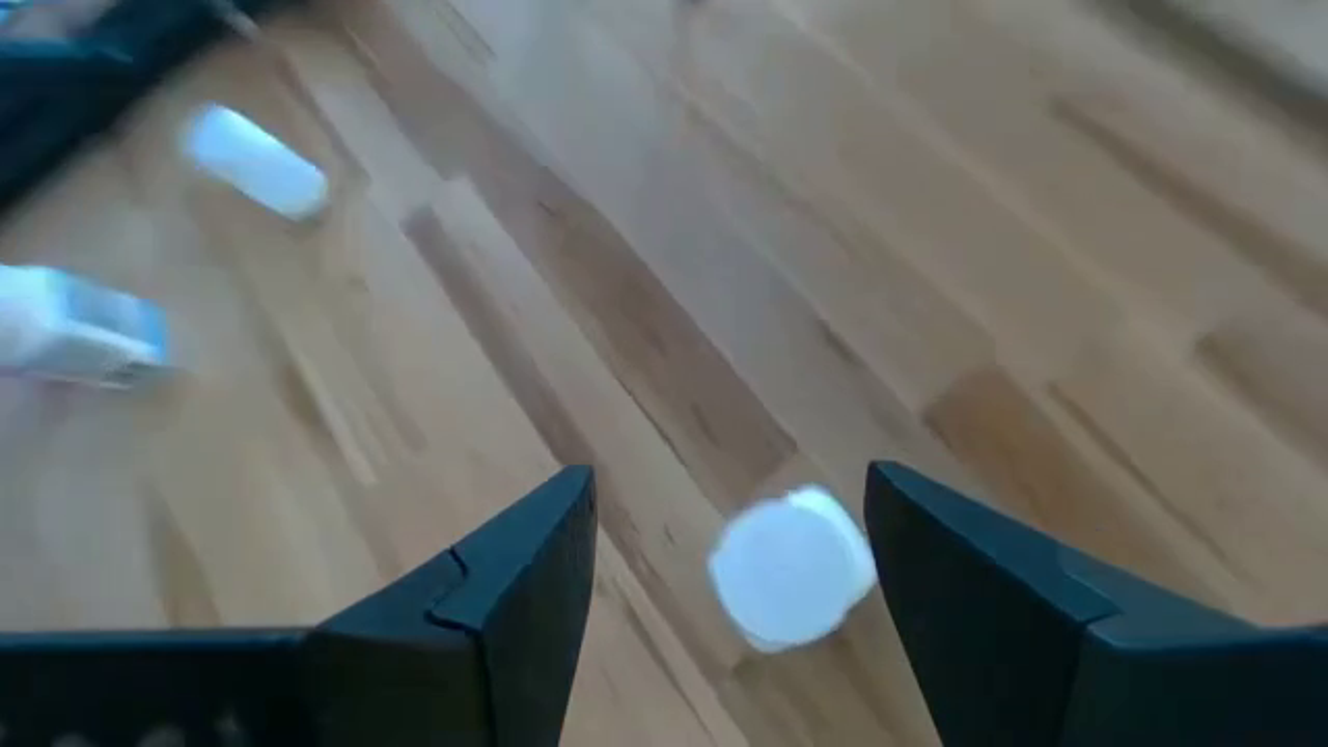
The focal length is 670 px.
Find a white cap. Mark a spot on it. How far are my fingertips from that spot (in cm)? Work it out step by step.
Where the fingertips would meet: at (743, 489), depth ~ 10.9 cm
White cap: at (791, 559), depth ~ 19.1 cm
Forward = object depth - fingertip depth = 19.1 - 10.9 = 8.2 cm
Right of the fingertips ~ 2.2 cm
Down from the fingertips ~ 3.4 cm
Total distance = sqrt(forward**2 + right**2 + down**2) = sqrt(8.2**2 + 2.2**2 + 3.4**2) = 9.1 cm
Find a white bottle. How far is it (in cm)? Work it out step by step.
Pixel: (79, 330)
Opposite edges: (74, 380), (88, 282)
Apparent size = sqrt((88 - 74)**2 + (380 - 282)**2) = 99 px
Real size ~ 5.2 cm
Depth = focal length * real size / apparent size = 670 * 5.2 / 99 = 35.2 cm
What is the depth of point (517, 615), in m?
0.067
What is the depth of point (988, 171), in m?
0.289
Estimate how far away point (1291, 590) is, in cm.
23.0
